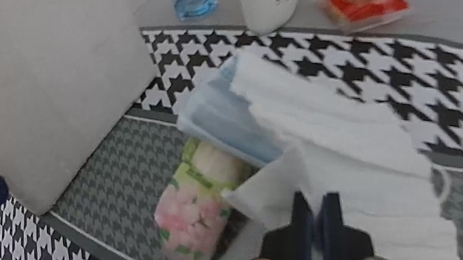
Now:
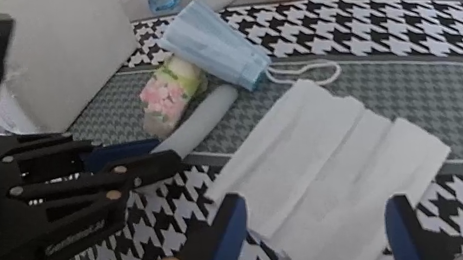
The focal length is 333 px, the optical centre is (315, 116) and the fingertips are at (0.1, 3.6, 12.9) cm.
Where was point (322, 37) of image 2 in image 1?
[421, 113]
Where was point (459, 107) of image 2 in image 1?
out of view
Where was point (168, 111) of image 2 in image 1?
[202, 244]
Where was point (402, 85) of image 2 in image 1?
out of view
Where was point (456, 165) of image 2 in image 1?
out of view
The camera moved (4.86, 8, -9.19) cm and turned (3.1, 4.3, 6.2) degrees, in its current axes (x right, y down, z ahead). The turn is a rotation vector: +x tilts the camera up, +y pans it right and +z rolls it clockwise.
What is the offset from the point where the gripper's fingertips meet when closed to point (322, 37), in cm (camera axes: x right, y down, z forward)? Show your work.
Same point in image 1: (421, 113)
Lens distortion: small
Without the rotation = (421, 113) rotated by (-3.1, -4.3, -6.2) degrees = (394, 121)
Disparity in y = 121 - 37 = 84 px
Pixels from centre = 121 - 116 = 5 px
Depth = (focal length · move down - pixels from centre · move ahead) / disparity = (333 · 8 - 5 · (-9.19)) / 84 = (2664 - (-45.95)) / 84 = 2709.95 / 84 = 32.3 cm
Right of the camera ≈ 0.7 cm
Down from the camera ≈ -7.9 cm
From the fingertips = (right, down, depth) - fingertips = (0.7, -7.9, 32.3) - (0.1, 3.6, 12.9) = (0.6, -11.5, 19.4) cm
If I closed now, would that point be between the fingertips? no
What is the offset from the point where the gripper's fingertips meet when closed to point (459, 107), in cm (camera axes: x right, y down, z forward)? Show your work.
Same point in image 1: out of view, so can't triangulate
Depth by eye ≈ 22.8 cm
Right of the camera ≈ 10.6 cm
Down from the camera ≈ -0.7 cm
From the fingertips = (right, down, depth) - fingertips = (10.6, -0.7, 22.8) - (0.1, 3.6, 12.9) = (10.5, -4.3, 9.9) cm
If I closed now, would that point be between the fingertips? no
